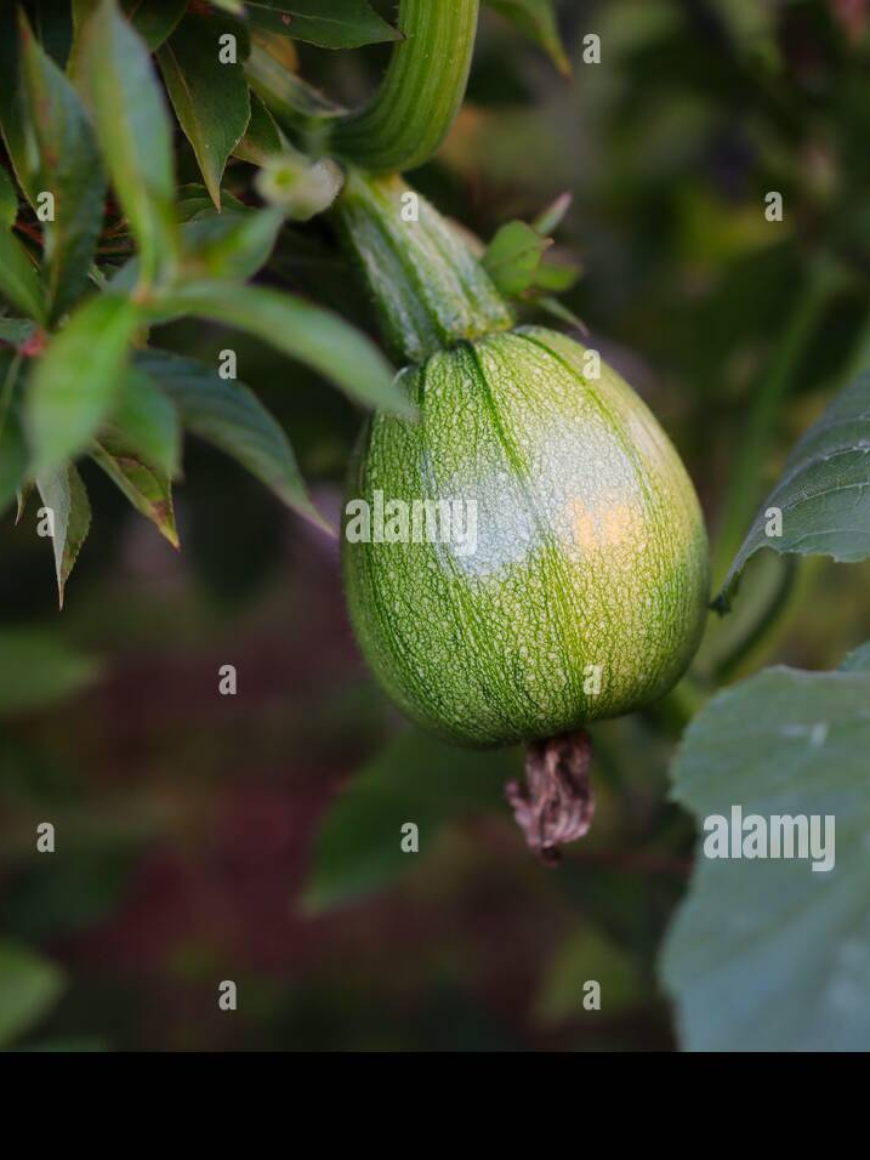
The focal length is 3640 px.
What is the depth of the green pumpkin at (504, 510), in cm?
75.3
